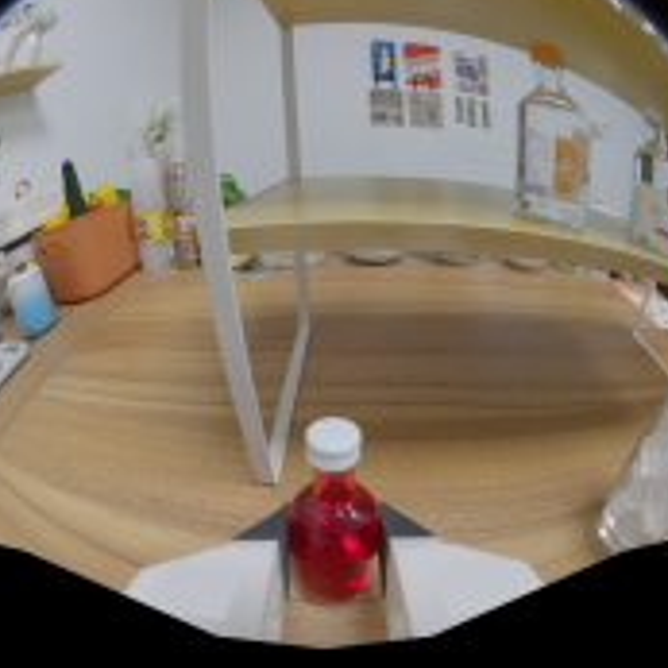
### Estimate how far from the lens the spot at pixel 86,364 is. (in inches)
Maybe 12.3 inches.

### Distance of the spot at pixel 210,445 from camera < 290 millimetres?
Yes.

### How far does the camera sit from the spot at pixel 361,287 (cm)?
46.0 centimetres.

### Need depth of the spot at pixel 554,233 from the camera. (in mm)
111 millimetres or so.

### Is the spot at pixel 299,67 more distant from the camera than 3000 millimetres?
No.

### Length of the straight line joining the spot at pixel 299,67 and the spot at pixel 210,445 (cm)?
About 196.4 centimetres apart.

